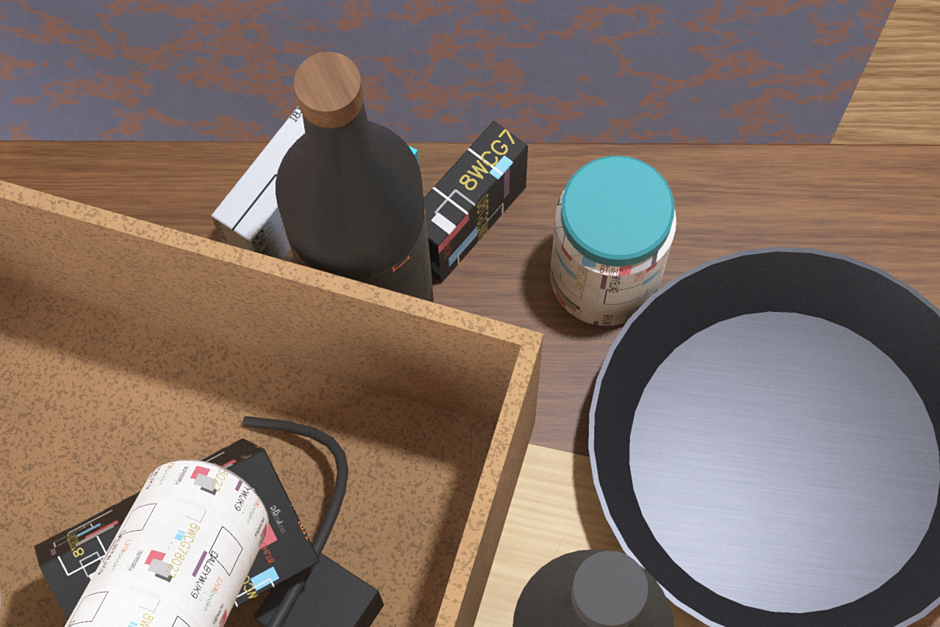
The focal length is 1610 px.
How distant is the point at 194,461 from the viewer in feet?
2.61

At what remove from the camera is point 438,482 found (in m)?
0.97

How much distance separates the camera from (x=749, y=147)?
1042 millimetres

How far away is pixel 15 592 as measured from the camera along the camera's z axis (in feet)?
3.11

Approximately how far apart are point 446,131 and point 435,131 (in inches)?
0.47

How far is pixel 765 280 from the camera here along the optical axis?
3.226 feet

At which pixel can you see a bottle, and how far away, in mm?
[352,187], 788 mm

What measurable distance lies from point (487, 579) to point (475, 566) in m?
0.14

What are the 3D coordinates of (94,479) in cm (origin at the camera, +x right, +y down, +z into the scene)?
(-22.6, 10.0, 97.1)

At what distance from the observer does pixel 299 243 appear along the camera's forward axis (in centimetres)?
83.3

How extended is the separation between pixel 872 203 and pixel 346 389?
1.162 ft

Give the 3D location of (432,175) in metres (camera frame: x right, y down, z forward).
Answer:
(-0.024, -0.089, 1.038)

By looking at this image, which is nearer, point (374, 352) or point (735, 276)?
point (374, 352)

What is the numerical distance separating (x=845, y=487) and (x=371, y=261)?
1.083ft

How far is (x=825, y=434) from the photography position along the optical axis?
38.32 inches

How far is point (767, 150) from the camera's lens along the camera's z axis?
104.1cm

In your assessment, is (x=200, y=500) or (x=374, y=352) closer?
(x=200, y=500)

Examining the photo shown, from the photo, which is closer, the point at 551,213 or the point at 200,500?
the point at 200,500
